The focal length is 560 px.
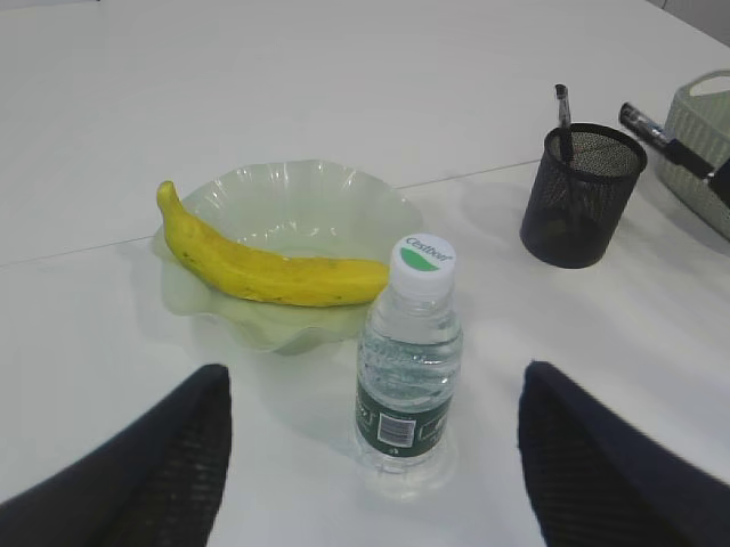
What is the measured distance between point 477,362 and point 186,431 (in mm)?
370

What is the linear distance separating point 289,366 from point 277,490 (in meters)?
0.095

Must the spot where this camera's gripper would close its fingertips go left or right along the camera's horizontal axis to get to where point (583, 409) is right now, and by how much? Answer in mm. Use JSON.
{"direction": "right", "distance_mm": 34}

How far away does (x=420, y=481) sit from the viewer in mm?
370

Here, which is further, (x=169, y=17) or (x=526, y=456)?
(x=169, y=17)

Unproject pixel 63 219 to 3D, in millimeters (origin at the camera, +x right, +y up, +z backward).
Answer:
(-293, 35, -546)

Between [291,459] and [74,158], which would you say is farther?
[74,158]

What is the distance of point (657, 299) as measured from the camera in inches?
19.62

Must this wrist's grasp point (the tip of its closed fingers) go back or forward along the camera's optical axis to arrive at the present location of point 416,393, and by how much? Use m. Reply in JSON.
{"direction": "forward", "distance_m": 0.186}

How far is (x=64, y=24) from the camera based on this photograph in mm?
872

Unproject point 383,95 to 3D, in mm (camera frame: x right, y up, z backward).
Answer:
(23, 215, -753)

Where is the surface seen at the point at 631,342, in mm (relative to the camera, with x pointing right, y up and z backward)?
(216, -71, -461)

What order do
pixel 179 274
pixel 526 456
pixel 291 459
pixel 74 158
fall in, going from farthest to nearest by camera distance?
1. pixel 74 158
2. pixel 179 274
3. pixel 291 459
4. pixel 526 456

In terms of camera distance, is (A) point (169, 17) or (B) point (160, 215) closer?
(B) point (160, 215)

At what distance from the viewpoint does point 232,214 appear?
51.1 cm

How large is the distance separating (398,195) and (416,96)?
0.988 ft

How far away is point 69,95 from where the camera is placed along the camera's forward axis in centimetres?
71.9

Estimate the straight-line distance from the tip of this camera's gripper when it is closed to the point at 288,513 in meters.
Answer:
0.270

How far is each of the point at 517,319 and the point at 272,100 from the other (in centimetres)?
43.8

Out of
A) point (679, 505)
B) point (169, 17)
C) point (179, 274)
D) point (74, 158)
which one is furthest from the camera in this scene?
point (169, 17)

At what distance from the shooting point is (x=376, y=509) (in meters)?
0.355

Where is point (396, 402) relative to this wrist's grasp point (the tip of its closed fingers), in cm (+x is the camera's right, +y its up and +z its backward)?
(1.4, -5.0, -19.1)

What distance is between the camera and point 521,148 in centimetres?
66.9

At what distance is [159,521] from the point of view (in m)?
0.083

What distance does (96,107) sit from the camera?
699mm

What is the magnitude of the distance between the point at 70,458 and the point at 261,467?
0.126 metres

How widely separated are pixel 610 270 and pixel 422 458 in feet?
0.904
